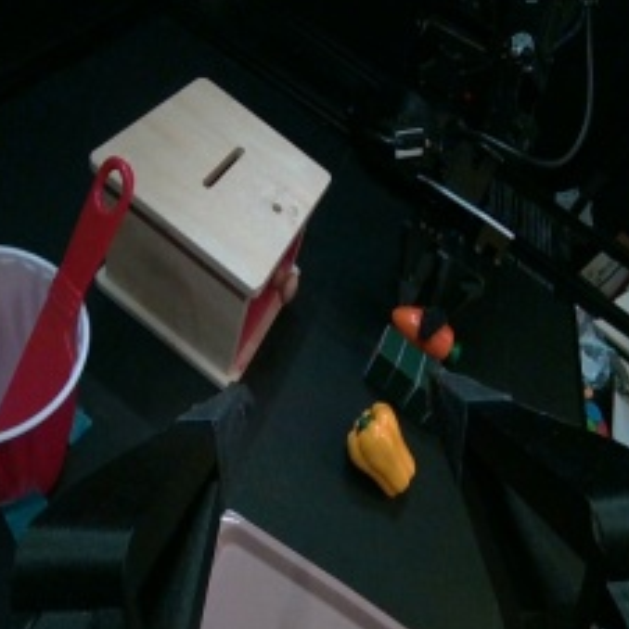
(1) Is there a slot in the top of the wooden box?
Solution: Yes, the top of the wooden box has a slot cut into it.
(2) Point (594, 182) is how far from the camera?
Solution: approximately 84.0 centimetres
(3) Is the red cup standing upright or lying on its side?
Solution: The red cup is standing upright.
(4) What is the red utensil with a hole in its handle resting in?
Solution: It is resting in the red cup with the white rim.
(5) What's the depth of the red cup seen at (15, 374) in this frame?
Solution: approximately 27.8 centimetres
(6) From the camera's point of view, how much farther is point (168, 357) than the pink tray seen at (307, 619)?
Solution: approximately 6.9 centimetres
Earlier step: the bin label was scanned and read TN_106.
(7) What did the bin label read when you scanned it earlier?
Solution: The bin label read TN_106.
(8) Which is further off, the wooden box seen at (210, 207) or the point seen at (65, 290)?
Solution: the wooden box
